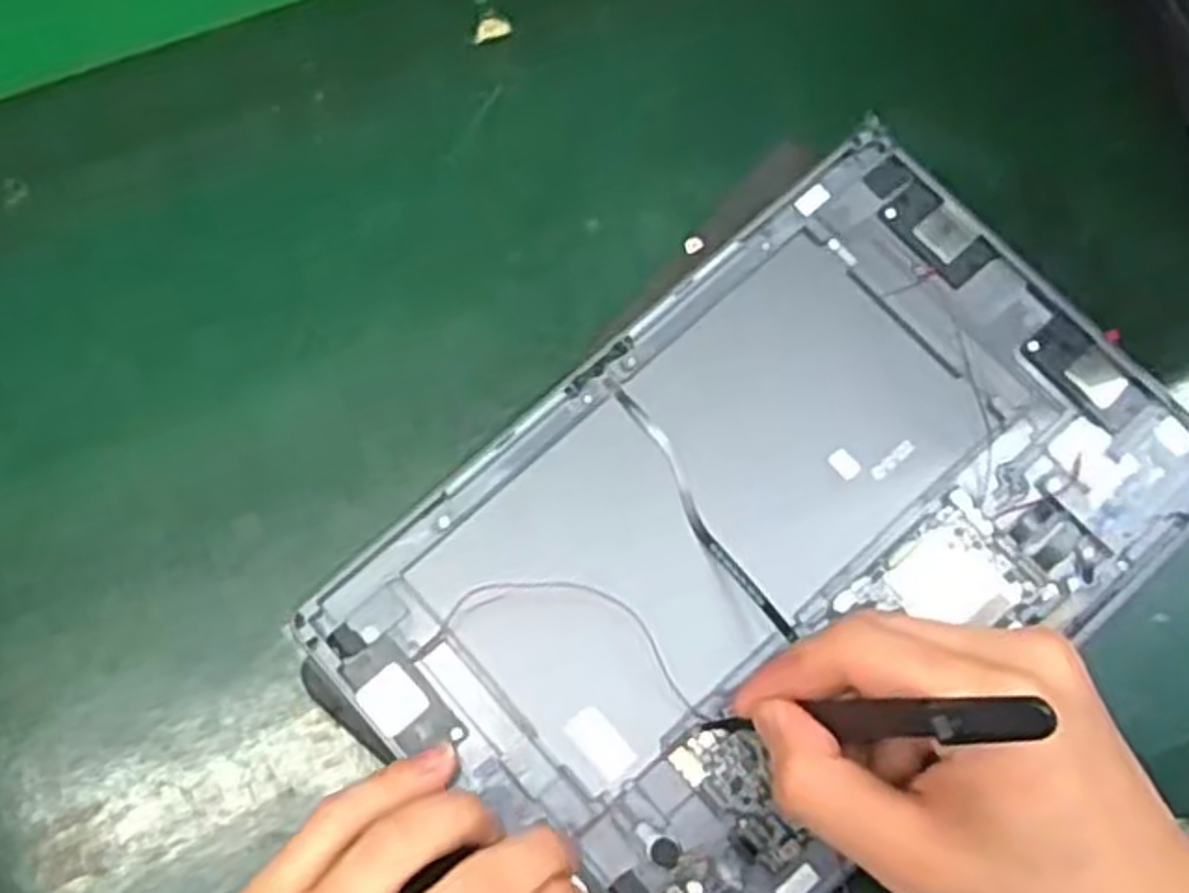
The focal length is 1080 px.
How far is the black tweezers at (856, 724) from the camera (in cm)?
27.9
